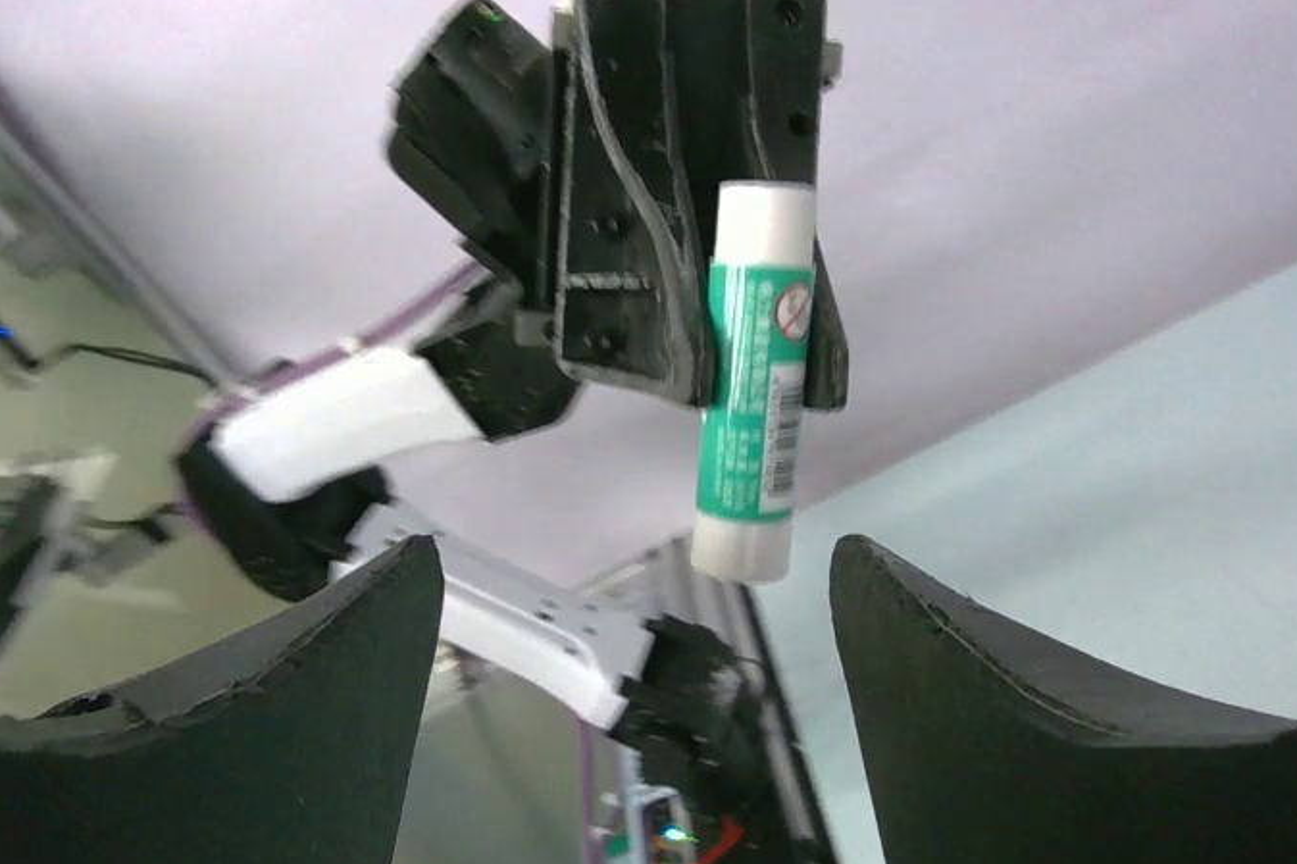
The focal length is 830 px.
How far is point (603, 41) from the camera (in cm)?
19.6
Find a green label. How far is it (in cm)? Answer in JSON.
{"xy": [757, 293], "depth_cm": 14.6}
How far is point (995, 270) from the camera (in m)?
0.745
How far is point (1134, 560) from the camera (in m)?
0.564
